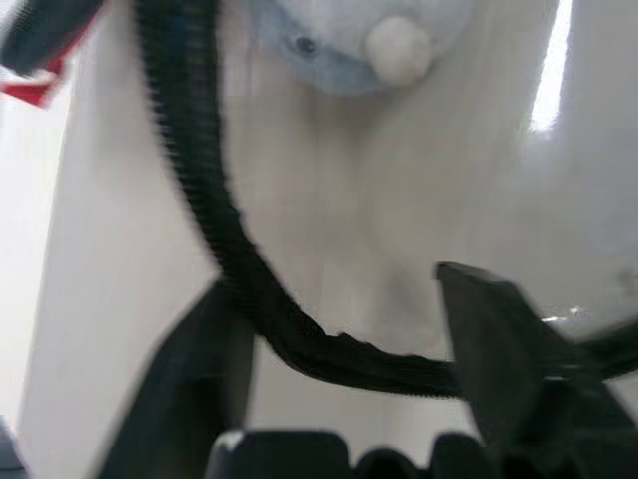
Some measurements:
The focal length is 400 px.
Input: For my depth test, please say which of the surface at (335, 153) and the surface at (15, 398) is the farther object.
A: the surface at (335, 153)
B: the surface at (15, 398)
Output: B: the surface at (15, 398)
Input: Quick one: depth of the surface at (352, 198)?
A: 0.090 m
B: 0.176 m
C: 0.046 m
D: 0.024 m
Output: B: 0.176 m
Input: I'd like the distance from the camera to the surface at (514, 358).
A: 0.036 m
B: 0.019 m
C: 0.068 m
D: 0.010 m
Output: C: 0.068 m
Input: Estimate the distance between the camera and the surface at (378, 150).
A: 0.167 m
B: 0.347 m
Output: A: 0.167 m
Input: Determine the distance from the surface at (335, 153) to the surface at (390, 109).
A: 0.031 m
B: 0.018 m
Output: A: 0.031 m
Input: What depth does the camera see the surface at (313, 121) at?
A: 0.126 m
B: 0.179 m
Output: B: 0.179 m
